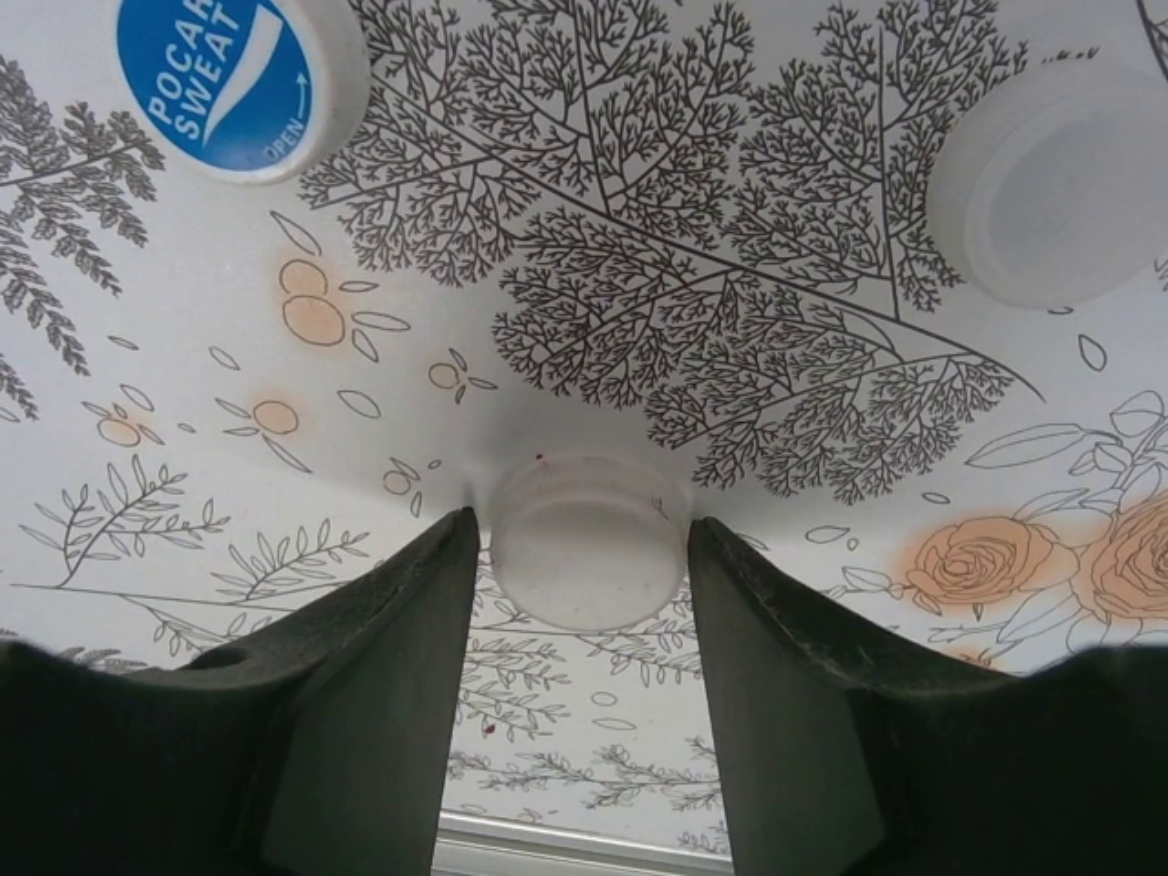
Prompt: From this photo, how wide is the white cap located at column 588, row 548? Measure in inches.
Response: 1.5 inches.

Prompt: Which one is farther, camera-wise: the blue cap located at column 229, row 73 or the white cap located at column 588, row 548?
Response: The white cap.

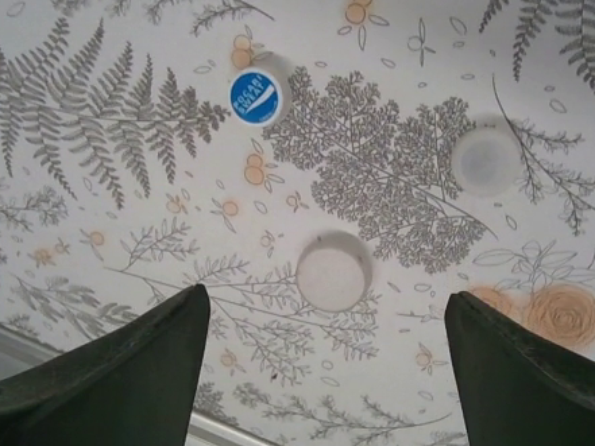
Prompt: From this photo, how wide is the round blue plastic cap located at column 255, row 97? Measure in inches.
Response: 1.0 inches.

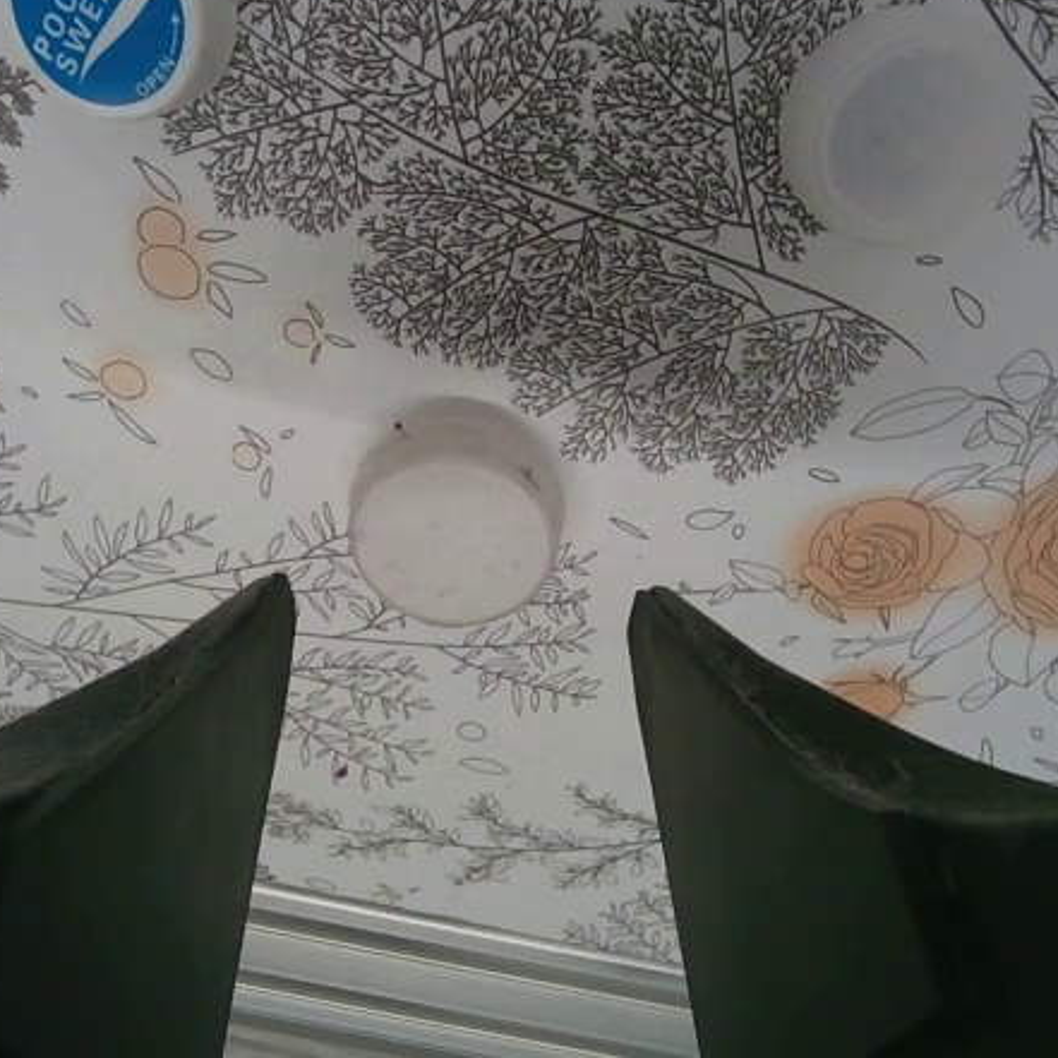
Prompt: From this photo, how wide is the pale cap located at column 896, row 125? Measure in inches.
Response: 1.4 inches.

